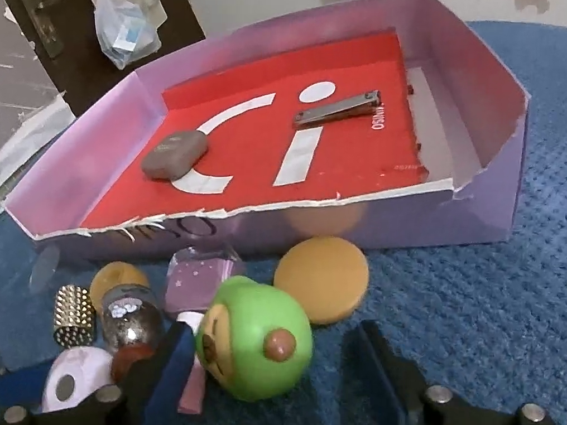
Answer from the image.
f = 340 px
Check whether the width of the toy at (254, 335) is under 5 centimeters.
yes

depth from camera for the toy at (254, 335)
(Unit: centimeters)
Looks like 9.5 centimeters.

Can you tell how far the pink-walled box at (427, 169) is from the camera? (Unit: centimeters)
Looks like 16.6 centimeters.

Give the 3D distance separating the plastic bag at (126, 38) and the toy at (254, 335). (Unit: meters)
Roughly 1.069 meters in a straight line.

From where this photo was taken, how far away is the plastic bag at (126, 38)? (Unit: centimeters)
That's 83.4 centimeters.

